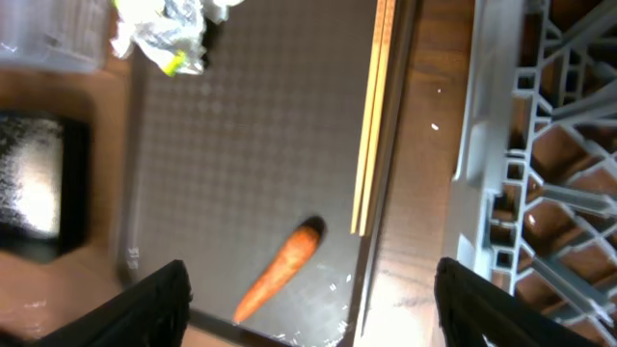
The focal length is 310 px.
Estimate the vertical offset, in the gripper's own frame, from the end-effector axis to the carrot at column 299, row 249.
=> 10.8 centimetres down
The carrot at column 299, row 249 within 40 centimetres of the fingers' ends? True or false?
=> True
